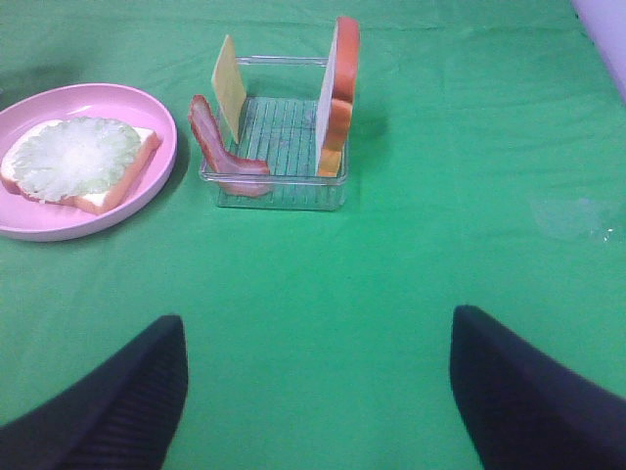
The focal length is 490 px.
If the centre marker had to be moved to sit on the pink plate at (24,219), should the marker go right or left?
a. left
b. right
a

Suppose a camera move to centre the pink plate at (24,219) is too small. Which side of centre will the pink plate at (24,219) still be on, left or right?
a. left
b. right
a

